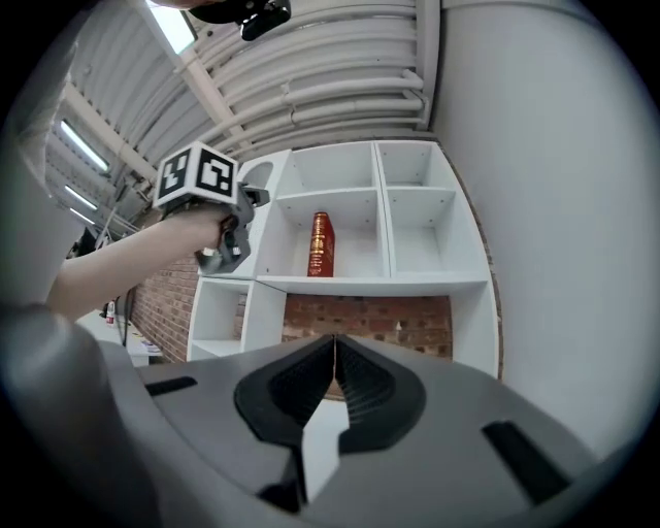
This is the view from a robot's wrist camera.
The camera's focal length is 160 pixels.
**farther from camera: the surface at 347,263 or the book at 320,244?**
The surface at 347,263

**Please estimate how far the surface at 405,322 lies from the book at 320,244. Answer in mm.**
476 mm

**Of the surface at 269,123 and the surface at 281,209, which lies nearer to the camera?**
The surface at 281,209

